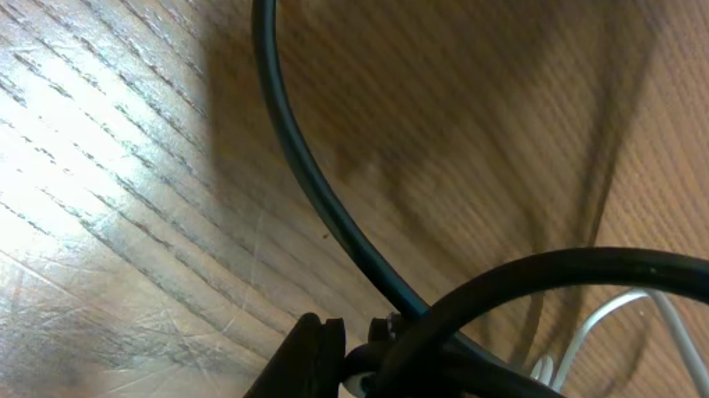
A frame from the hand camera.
What distance separates point (272, 277) from the camera (centimeters)?
Answer: 13.3 centimetres
Give the depth of point (566, 163) relative to the camera. In centimeters, please.
Answer: 14.0 centimetres
Point (100, 333) closer than 20 centimetres to the lens?
Answer: Yep
Tell me how far into the scene point (0, 368) sits, measured from the camera. In centimeters, please.
Answer: 12.5 centimetres
